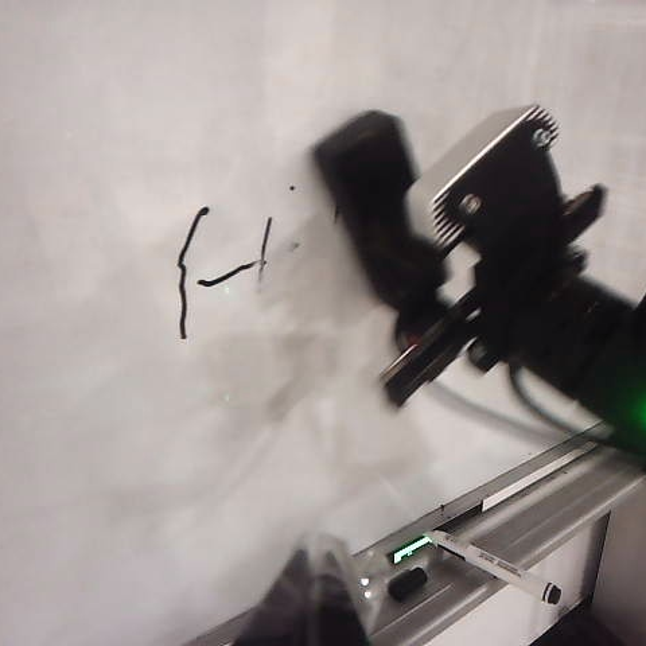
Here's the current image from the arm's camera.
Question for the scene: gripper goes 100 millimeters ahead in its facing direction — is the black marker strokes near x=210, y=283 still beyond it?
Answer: Yes.
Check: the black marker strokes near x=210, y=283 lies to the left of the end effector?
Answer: Yes.
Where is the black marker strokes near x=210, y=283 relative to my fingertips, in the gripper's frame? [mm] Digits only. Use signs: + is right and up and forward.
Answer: -81, -65, 242
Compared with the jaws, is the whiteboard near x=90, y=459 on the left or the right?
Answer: left
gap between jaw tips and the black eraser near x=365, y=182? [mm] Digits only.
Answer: 287
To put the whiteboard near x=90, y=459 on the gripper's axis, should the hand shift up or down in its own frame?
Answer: down
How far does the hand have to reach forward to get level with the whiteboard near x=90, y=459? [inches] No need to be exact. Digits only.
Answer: 7
